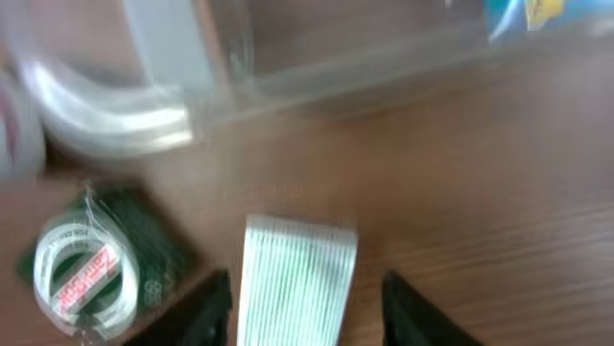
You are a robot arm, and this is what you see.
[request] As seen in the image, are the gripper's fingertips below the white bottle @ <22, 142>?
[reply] Yes.
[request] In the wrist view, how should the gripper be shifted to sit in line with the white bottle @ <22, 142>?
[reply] 6.3 in to the left and 0.5 in up.
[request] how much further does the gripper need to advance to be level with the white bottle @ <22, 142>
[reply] 3.6 in.
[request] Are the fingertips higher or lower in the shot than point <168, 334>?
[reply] Higher.
